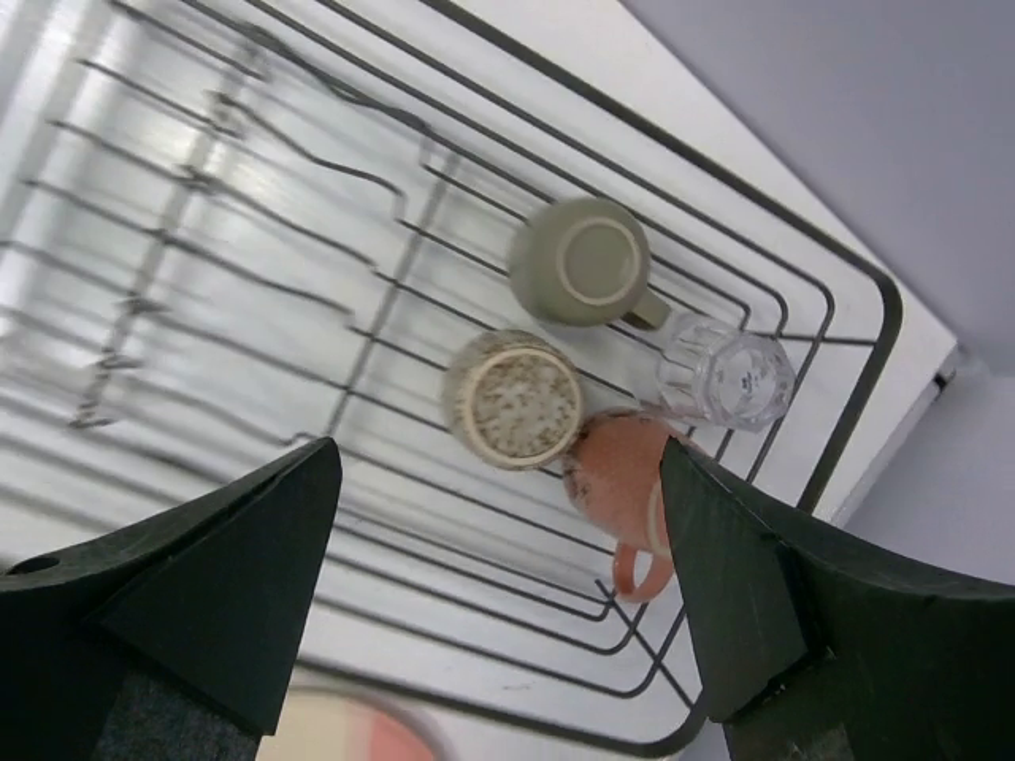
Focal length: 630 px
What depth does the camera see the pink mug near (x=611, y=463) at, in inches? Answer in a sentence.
The pink mug near (x=611, y=463) appears at a camera distance of 11.9 inches.
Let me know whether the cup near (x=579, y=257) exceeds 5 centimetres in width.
yes
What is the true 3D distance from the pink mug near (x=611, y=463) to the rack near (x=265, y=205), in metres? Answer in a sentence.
The 3D distance between the pink mug near (x=611, y=463) and the rack near (x=265, y=205) comes to 0.221 metres.
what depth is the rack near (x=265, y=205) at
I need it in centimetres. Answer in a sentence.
Seen from the camera, the rack near (x=265, y=205) lies at a depth of 32.2 centimetres.
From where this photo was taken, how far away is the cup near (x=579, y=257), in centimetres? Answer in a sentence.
Looking through the camera, the cup near (x=579, y=257) is about 28.6 centimetres away.
